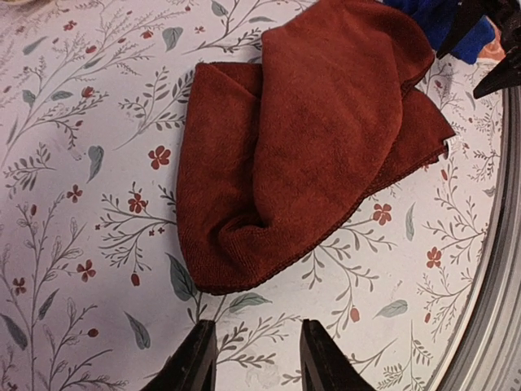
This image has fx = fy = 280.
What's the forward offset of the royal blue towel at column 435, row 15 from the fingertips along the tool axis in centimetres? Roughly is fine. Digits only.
24
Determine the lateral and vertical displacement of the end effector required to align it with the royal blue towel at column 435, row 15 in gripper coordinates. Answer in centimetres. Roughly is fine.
right 20, then up 17
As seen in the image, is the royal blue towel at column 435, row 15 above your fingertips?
yes
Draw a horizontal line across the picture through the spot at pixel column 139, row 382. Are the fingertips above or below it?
above
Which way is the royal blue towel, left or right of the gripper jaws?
right
